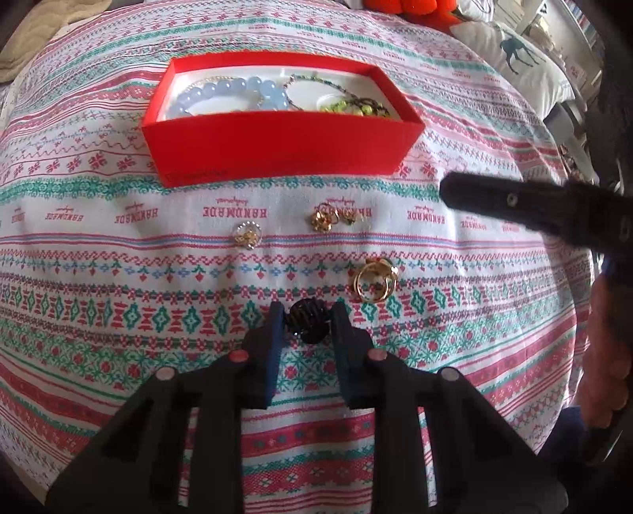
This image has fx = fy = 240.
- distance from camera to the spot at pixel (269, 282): 13.5 centimetres
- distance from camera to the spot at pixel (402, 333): 12.9 centimetres
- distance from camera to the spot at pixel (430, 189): 18.4 centimetres
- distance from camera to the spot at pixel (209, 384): 6.4 centimetres
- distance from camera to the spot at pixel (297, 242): 14.9 centimetres
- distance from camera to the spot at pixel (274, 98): 14.0 centimetres
